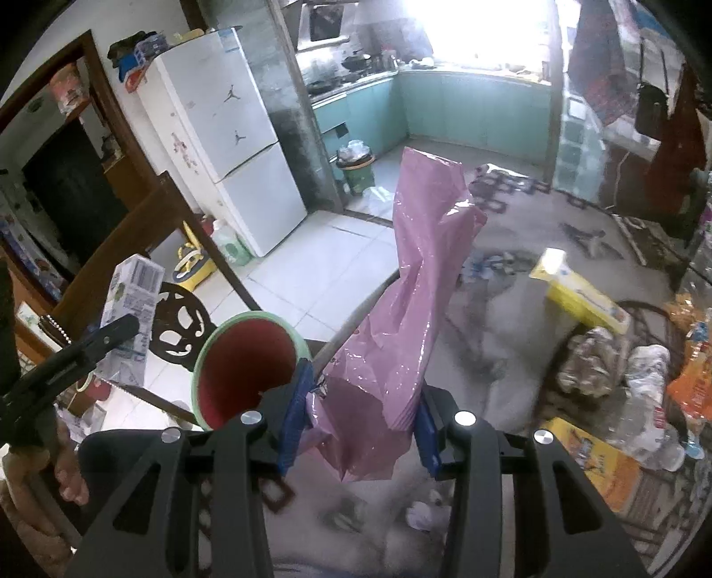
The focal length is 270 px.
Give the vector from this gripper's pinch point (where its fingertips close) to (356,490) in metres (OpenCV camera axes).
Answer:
(-0.002, 0.149, 0.089)

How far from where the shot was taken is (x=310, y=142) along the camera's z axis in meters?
1.464

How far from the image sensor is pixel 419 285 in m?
0.098

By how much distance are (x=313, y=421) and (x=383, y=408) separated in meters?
0.026

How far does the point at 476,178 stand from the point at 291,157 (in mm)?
1556

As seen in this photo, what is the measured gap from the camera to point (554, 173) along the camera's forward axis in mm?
755

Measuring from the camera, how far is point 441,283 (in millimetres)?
95

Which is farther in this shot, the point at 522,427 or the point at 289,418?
the point at 522,427

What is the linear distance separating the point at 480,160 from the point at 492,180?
192.2 cm

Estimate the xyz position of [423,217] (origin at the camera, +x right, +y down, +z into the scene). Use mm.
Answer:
(25, -31, 97)

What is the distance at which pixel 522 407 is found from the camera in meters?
0.229

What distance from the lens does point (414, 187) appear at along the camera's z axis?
0.102 meters

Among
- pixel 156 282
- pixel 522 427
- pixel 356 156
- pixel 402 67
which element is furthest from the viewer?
pixel 402 67

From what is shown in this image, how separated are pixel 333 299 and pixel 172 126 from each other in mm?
1339

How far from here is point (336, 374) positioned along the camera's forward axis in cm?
9.9

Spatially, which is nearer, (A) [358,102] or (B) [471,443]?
(B) [471,443]

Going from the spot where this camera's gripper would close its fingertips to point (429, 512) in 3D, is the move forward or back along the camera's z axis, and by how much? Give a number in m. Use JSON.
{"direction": "forward", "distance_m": 0.060}

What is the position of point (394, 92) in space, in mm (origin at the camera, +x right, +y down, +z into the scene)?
(351, -1919, 1995)

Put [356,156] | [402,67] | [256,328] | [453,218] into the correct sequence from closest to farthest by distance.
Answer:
[453,218] → [256,328] → [356,156] → [402,67]

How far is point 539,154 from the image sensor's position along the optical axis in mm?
1733

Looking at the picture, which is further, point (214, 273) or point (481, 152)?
point (481, 152)

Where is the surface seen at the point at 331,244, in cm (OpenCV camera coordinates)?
(-15.7, -33.2, 163.5)

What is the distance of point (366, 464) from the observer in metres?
0.095

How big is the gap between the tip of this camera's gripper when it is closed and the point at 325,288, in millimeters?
1308

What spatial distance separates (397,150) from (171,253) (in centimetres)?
238.1

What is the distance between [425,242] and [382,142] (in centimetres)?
254.0

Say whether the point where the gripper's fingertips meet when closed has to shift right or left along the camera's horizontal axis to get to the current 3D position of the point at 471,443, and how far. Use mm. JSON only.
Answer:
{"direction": "right", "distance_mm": 31}
